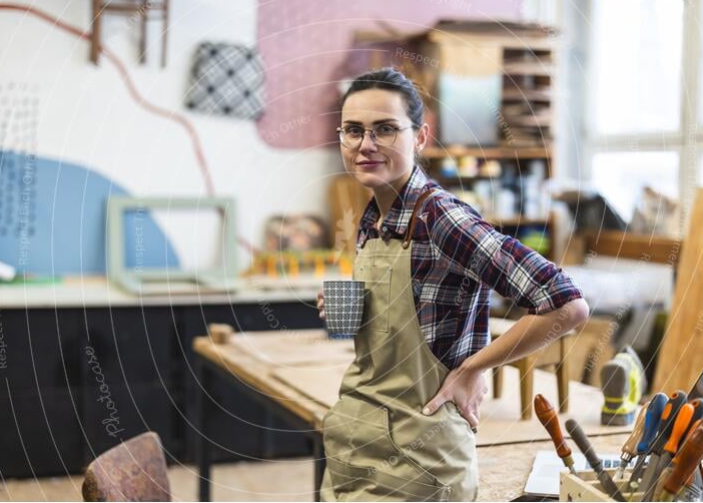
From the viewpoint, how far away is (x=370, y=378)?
59.2 inches

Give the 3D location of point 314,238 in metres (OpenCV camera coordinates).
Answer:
(-0.17, -0.06, 4.37)

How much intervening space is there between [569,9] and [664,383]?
2.26 metres

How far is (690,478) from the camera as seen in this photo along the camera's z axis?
1.25 m

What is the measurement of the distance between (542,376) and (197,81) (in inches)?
92.3

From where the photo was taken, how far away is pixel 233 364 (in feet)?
8.01

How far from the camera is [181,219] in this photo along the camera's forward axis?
13.5 feet

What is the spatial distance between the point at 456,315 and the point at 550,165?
9.72 ft

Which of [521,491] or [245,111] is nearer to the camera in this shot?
[521,491]

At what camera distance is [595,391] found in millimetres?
2110

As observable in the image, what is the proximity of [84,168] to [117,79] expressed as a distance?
38 centimetres

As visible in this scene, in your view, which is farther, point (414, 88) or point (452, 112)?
point (452, 112)

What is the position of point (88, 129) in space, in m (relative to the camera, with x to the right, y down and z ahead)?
(-1.06, -0.49, 3.88)

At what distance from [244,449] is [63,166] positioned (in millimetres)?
1356

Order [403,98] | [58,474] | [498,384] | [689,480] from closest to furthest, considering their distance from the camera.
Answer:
[689,480], [403,98], [498,384], [58,474]

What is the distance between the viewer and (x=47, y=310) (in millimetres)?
3514

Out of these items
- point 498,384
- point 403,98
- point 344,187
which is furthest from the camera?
point 344,187

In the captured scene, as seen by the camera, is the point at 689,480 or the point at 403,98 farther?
the point at 403,98

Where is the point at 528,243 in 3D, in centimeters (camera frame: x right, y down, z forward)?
(77, -3, 424)

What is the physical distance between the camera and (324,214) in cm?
444

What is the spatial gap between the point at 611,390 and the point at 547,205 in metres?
2.47

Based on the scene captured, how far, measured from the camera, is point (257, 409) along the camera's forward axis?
396cm

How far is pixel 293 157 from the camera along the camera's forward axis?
13.8ft
